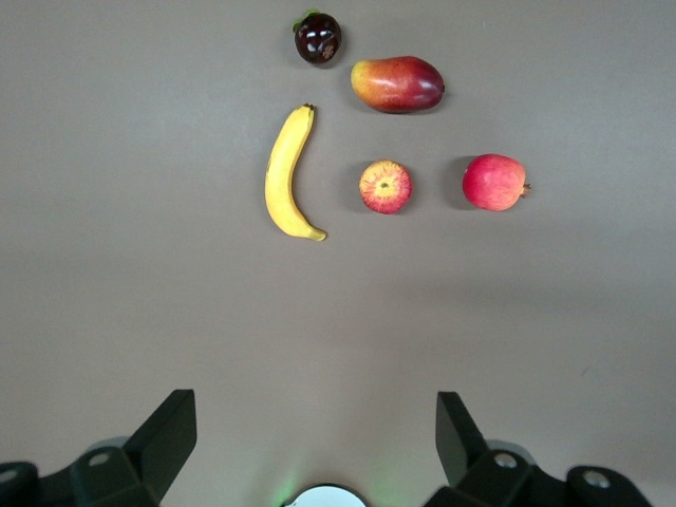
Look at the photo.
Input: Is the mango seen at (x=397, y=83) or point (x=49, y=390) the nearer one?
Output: The mango seen at (x=397, y=83).
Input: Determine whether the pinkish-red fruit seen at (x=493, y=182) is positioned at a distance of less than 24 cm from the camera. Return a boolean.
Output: False
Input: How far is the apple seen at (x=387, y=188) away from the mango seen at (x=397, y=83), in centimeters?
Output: Roughly 13.1 cm.
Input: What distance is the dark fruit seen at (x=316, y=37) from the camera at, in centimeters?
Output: Roughly 51.7 cm.
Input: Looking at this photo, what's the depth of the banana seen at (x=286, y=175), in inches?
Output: Roughly 22.6 in.
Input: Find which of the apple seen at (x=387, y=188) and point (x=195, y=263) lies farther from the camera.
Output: Point (x=195, y=263).
